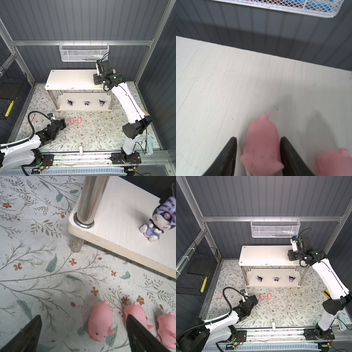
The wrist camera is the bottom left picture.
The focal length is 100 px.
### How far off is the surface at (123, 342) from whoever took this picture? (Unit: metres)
0.152 m

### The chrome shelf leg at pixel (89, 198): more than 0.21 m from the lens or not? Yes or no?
no

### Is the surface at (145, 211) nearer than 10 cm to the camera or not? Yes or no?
no

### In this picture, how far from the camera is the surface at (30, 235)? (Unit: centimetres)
17.6 cm

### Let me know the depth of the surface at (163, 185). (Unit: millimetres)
423 mm

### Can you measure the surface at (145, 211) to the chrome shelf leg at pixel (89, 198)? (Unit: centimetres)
15.4 cm

